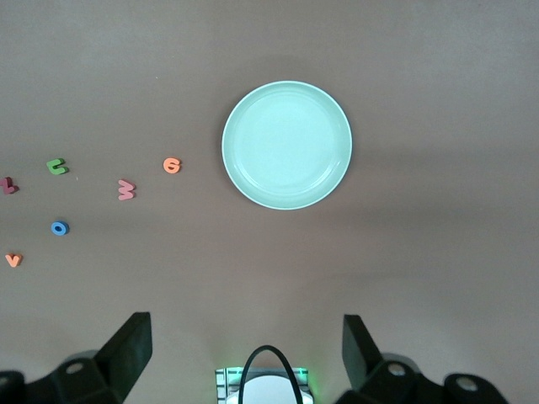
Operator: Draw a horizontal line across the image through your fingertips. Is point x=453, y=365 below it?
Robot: yes
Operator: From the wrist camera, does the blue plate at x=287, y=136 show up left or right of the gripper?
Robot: right
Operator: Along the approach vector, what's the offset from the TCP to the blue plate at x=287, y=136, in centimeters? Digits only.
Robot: 36.6
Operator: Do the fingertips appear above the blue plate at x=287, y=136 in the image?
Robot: no
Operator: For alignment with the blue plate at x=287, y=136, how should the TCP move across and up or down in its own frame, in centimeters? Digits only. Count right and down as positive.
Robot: 3.9, -12.3
